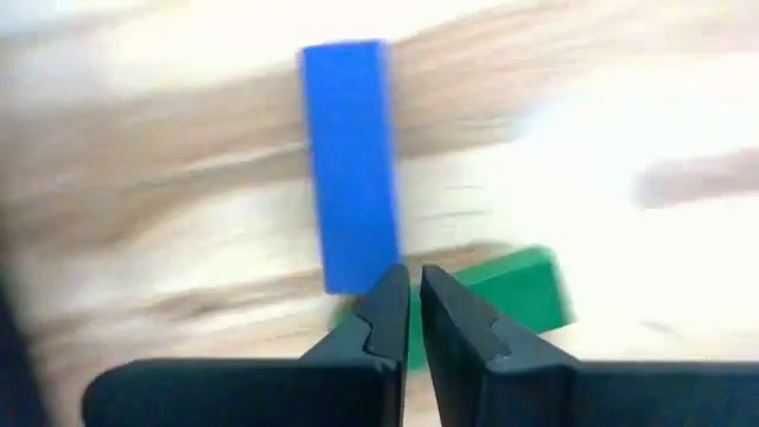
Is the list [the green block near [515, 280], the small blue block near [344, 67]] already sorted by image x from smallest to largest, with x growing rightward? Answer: No
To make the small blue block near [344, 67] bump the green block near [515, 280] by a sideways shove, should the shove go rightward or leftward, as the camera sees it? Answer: Rightward
